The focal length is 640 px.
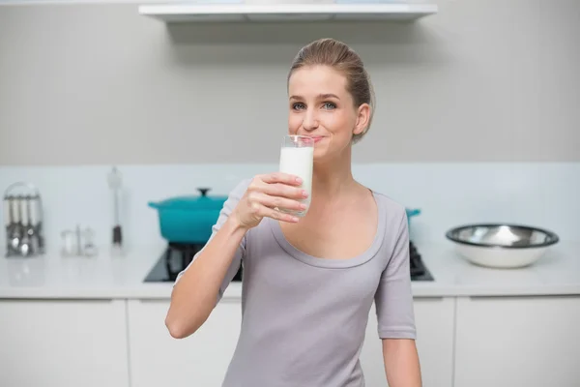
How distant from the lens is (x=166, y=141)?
271 cm

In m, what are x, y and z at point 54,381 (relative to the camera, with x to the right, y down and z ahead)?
(-0.81, 0.65, 2.20)

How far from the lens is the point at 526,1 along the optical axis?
104 inches

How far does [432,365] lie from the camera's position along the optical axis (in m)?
2.18

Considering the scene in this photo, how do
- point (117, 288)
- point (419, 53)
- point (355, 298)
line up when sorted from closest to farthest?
point (355, 298), point (117, 288), point (419, 53)

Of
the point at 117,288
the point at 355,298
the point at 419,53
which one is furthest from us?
the point at 419,53

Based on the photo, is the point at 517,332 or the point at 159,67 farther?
the point at 159,67

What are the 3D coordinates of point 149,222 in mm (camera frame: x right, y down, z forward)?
(-606, 123, 2752)

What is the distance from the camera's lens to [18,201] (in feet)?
8.46

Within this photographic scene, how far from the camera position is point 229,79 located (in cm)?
266

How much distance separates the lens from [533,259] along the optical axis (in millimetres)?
2326

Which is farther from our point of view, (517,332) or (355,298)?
(517,332)

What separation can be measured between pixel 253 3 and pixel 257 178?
1199mm

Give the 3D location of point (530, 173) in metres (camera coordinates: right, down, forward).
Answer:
(1.03, -0.08, 2.72)

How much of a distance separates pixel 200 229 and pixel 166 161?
421 mm

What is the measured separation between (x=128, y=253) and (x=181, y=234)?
0.30m

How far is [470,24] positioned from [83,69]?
1.62m

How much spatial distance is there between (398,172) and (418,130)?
196mm

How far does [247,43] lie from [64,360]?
1.41 metres

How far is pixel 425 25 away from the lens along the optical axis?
264cm

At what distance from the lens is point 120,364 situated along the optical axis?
2.18 m

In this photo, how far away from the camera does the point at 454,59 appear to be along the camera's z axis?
8.71 ft

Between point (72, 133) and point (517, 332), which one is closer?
point (517, 332)
